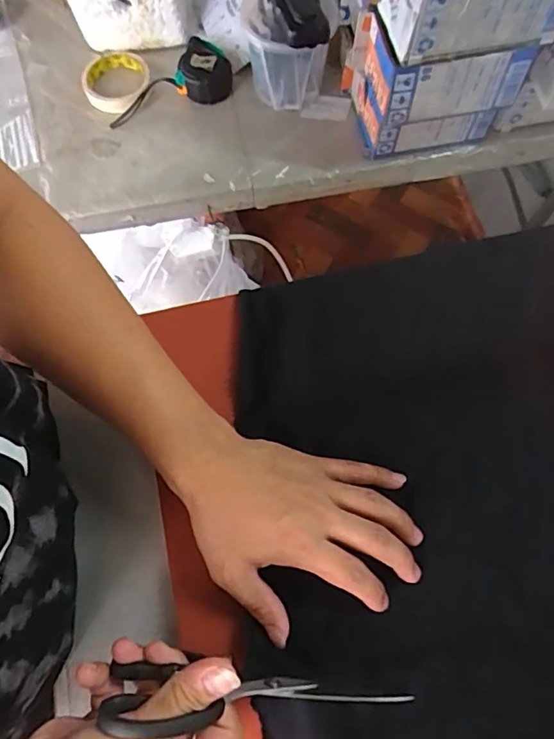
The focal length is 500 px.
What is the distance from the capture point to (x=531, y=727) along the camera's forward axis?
31.3cm

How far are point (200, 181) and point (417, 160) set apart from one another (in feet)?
0.94

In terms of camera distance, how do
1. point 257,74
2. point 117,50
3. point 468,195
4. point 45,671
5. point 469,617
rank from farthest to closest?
point 468,195 > point 117,50 > point 257,74 > point 469,617 > point 45,671

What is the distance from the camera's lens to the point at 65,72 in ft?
2.33

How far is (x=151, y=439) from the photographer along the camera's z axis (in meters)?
0.32

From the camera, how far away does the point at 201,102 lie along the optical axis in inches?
27.36

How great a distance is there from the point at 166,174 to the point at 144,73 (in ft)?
0.59

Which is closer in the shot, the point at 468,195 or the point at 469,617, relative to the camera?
the point at 469,617

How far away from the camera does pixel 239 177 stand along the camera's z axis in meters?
0.65

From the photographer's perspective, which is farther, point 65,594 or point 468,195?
point 468,195

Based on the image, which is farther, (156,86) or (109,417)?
(156,86)

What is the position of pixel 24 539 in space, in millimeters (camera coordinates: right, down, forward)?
(-142, 95, 282)

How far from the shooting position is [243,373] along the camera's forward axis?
1.333 feet

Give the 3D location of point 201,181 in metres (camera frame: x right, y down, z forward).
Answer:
(-0.097, -0.243, 0.649)

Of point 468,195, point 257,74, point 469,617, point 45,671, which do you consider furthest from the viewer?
point 468,195

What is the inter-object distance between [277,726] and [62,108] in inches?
29.88

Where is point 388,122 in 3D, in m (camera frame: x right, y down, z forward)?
(0.127, -0.282, 0.572)

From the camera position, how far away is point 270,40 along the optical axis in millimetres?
591

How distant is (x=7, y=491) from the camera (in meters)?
0.27

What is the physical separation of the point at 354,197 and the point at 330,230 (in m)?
0.12

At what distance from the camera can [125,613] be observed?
364 millimetres

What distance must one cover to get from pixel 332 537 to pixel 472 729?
0.478ft

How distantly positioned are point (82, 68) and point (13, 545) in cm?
68.2
